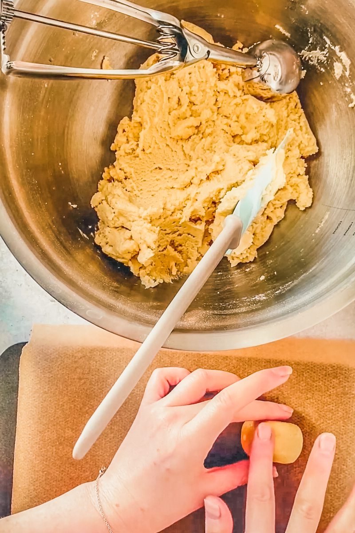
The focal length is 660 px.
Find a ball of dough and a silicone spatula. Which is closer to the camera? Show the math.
Ball of dough: at (282, 440), depth ≈ 49.5 cm
Silicone spatula: at (179, 303), depth ≈ 37.6 cm
Depths: 37.6 < 49.5
Answer: silicone spatula
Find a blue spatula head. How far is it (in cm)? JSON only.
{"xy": [261, 186], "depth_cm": 41.6}
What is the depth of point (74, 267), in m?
0.412
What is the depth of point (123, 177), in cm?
44.4
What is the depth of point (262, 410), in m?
0.499
